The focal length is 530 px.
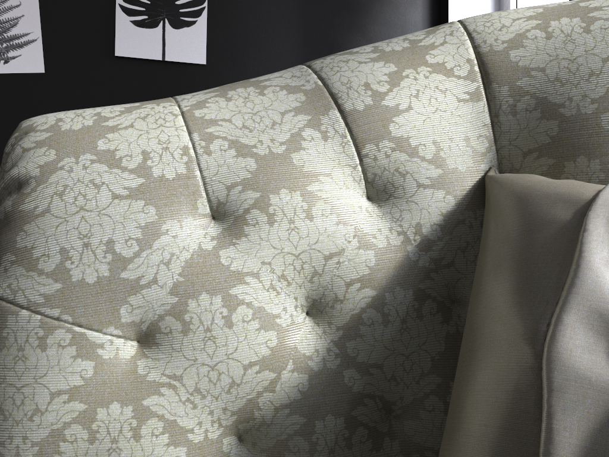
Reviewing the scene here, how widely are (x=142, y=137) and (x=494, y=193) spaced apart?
46 centimetres

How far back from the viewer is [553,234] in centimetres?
53

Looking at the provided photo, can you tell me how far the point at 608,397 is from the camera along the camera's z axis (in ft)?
1.31

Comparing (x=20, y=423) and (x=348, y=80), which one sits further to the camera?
(x=348, y=80)

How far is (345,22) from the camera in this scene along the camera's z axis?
2659mm

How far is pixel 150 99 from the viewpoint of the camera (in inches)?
95.2

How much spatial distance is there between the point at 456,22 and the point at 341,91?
0.26 metres

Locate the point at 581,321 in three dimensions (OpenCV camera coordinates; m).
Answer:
(0.23, 0.07, 0.44)

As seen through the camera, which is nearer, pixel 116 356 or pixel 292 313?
pixel 116 356

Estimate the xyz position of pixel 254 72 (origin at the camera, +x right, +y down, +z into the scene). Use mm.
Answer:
(-240, -804, 2543)

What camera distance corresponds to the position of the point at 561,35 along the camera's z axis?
2.42ft

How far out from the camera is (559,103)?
2.30 feet

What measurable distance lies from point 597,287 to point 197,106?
0.56 m

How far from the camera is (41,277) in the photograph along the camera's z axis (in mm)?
613

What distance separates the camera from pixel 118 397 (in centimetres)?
61

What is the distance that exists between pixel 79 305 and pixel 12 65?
82.5 inches

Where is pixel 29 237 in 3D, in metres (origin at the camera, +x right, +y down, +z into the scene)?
(-0.33, 0.00, 0.63)

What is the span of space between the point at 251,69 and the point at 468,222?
2.04 meters

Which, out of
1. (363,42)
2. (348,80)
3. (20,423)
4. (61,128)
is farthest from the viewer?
(363,42)

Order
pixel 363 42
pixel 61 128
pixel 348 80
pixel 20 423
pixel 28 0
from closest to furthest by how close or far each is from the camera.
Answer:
pixel 20 423 < pixel 61 128 < pixel 348 80 < pixel 28 0 < pixel 363 42

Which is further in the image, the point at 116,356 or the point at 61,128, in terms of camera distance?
the point at 61,128

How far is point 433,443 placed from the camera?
27.5 inches

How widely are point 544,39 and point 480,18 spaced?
124mm
